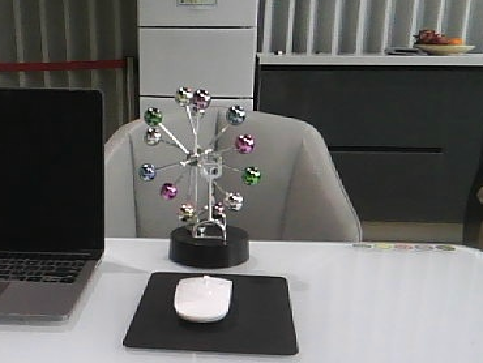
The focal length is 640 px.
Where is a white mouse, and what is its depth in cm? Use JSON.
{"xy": [202, 299], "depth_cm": 64.3}
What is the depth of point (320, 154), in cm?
101.9
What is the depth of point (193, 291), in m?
0.658
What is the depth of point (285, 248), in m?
0.870
